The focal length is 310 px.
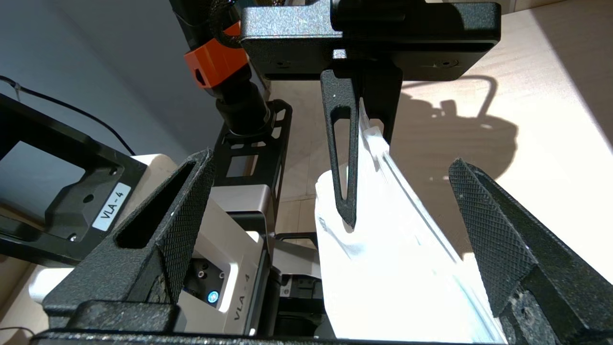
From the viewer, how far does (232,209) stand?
0.50m

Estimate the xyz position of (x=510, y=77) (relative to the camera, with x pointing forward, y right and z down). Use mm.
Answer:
(307, 200, -96)

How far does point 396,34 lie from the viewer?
0.16 m

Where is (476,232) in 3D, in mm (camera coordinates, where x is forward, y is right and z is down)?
(101, 55, 19)

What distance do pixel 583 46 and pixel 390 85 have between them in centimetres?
26.4

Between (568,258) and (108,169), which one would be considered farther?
(108,169)

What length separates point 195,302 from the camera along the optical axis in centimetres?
31.8

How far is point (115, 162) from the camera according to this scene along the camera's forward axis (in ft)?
0.83

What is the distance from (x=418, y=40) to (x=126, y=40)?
89.6cm

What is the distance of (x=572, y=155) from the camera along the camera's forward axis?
0.24 metres

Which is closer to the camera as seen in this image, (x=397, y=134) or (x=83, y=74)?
(x=397, y=134)

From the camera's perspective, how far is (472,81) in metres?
0.32

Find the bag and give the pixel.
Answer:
(383, 278)

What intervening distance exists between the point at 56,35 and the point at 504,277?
1.02m

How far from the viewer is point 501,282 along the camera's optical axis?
0.283 feet

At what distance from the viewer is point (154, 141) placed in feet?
3.39

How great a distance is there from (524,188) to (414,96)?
0.482 feet

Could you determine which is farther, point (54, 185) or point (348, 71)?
point (54, 185)
